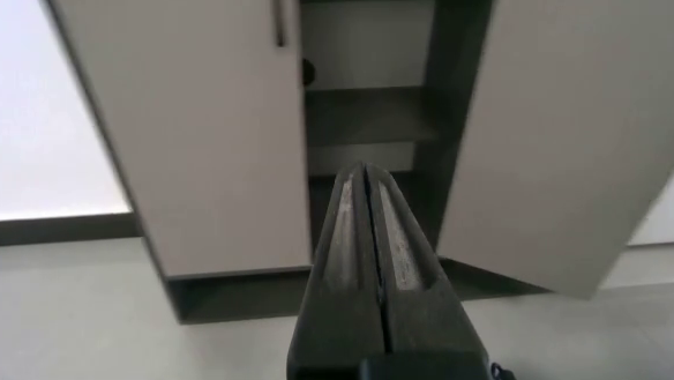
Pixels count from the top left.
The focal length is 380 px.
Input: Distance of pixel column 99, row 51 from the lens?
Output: Approx. 33.6 cm.
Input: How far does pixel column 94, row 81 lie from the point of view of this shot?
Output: Approx. 35.0 cm.
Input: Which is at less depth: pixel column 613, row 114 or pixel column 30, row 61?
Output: Pixel column 613, row 114.
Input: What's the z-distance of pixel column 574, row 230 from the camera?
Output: Approx. 44.0 cm.
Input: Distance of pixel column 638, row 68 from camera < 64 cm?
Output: Yep.
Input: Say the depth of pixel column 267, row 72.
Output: Approx. 36.2 cm.
